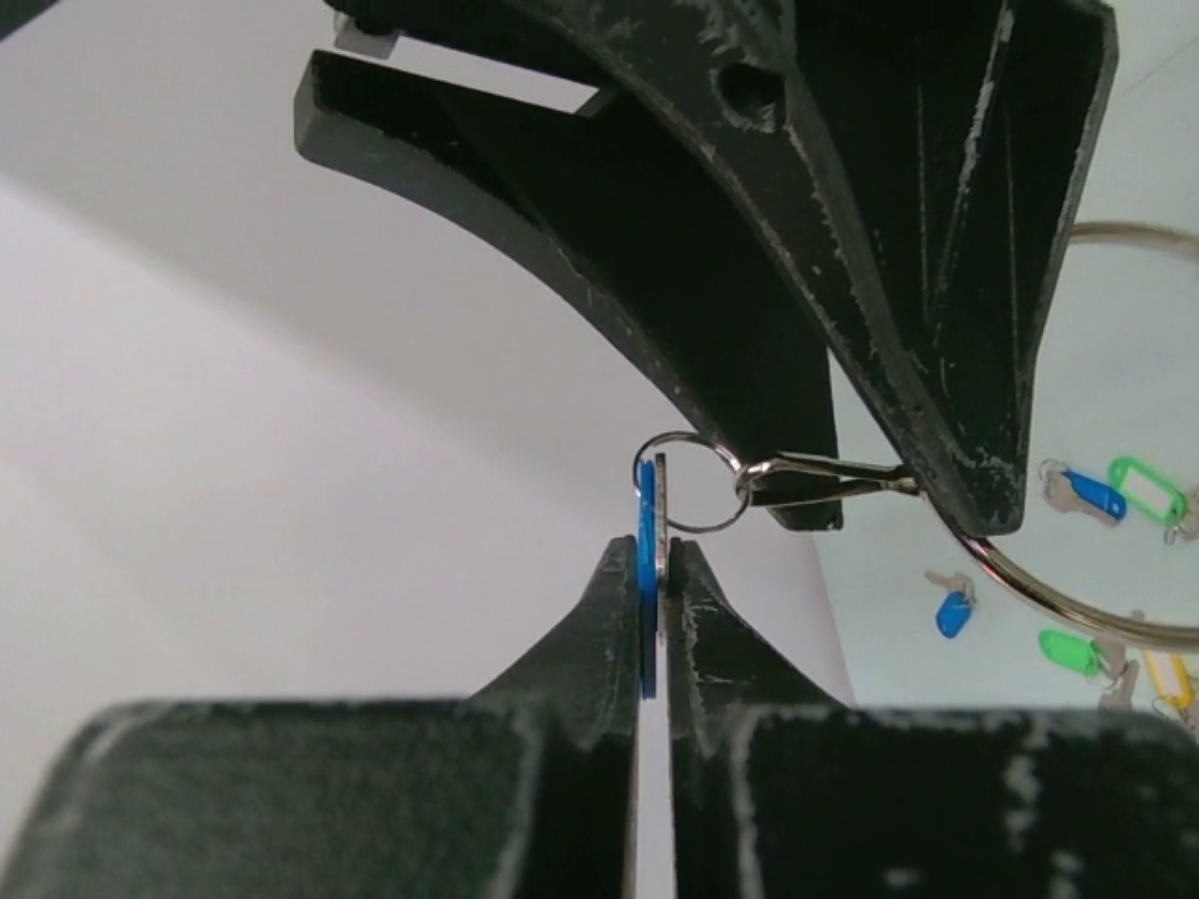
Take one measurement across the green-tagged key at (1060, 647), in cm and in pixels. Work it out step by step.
Real size: about 3.9 cm
Opposite edges: (1038, 639), (1098, 662)
Size in pixels = sqrt((1098 - 1038)^2 + (662 - 639)^2) = 64 px
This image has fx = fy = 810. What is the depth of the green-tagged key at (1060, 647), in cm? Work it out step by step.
Depth = focal length * real size / size in pixels = 810 * 3.9 / 64 = 49.4 cm
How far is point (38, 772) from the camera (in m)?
0.571
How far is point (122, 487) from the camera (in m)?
0.620
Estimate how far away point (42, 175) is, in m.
0.640
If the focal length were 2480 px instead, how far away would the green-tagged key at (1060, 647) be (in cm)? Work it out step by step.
Depth = focal length * real size / size in pixels = 2480 * 3.9 / 64 = 151.1 cm
